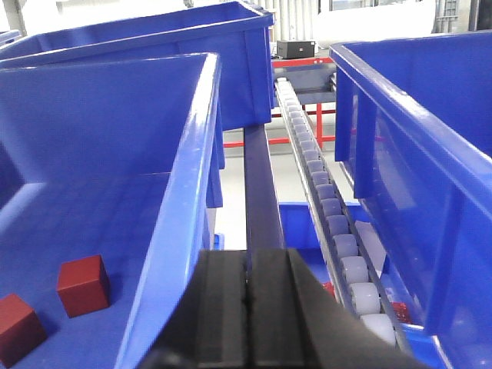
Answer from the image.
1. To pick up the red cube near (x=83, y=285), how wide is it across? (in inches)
1.7 in
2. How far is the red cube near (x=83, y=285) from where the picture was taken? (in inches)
12.7 in
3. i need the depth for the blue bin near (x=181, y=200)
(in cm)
18.6 cm
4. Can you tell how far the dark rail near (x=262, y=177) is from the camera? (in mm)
513 mm
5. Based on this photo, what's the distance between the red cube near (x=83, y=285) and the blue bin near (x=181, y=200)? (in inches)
7.5 in
